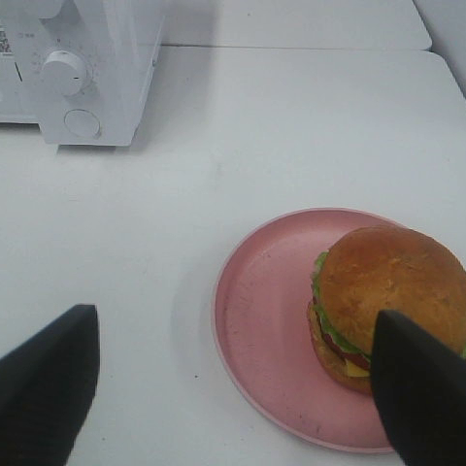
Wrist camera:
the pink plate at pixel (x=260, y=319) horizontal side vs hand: right
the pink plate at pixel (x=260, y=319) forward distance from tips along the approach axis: 9 in
